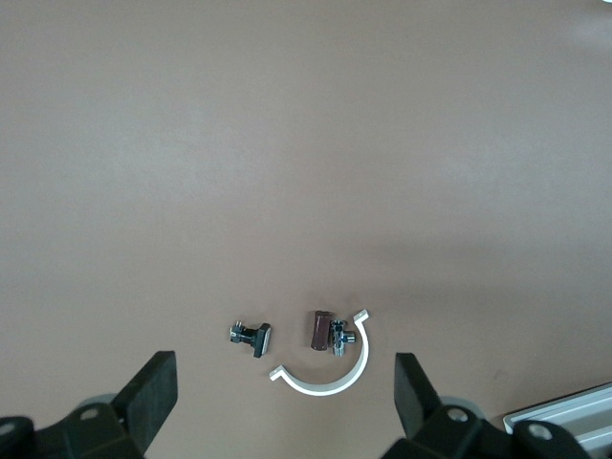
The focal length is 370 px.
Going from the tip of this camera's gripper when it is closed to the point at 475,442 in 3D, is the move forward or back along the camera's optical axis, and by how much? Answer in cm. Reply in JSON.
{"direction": "back", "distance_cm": 6.8}

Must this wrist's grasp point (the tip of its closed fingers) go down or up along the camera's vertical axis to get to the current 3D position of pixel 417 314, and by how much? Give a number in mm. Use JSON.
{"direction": "down", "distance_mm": 78}

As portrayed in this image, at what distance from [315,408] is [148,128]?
0.554m

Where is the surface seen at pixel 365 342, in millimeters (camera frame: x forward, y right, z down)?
(627, 96, 185)

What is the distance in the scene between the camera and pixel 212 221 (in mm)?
614

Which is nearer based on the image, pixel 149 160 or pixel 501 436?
pixel 501 436

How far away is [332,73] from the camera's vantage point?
595 mm

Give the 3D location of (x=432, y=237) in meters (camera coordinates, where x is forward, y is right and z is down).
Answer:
(0.631, 0.211, 0.007)

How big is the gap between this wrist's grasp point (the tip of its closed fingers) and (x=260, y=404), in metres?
0.548

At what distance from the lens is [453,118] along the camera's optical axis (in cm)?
61.0

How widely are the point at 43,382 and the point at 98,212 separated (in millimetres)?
314

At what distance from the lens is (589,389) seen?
26.51 inches

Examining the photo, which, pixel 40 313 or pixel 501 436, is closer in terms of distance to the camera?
pixel 501 436

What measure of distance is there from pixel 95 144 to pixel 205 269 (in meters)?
0.267

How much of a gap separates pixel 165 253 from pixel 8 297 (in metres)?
0.275

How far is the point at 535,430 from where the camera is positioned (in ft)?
0.317

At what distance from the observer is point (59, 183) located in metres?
0.598

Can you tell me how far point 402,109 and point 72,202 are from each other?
1.840 feet

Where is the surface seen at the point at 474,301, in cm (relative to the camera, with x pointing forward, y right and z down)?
(64.6, 29.0, 11.9)

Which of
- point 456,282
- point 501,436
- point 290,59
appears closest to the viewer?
point 501,436

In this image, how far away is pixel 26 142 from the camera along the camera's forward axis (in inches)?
23.18

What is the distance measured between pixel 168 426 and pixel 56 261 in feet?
1.124

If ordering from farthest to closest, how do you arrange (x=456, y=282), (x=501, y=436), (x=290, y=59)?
1. (x=456, y=282)
2. (x=290, y=59)
3. (x=501, y=436)

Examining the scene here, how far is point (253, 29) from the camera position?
1.912 feet

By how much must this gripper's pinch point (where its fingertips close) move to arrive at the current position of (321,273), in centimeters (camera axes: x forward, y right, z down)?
(46.6, 3.2, 0.5)

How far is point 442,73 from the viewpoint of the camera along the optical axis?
0.601 meters

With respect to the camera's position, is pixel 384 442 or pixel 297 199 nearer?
pixel 297 199
